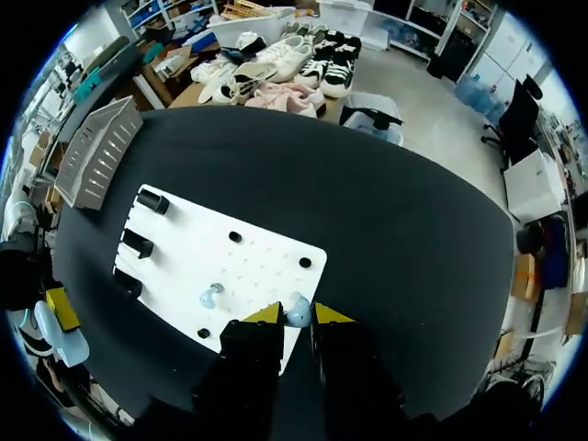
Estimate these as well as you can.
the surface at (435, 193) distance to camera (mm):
222
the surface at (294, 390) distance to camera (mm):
175
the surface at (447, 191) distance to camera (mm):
223
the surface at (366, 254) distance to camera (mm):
207
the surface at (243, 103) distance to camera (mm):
558
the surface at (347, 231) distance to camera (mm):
214
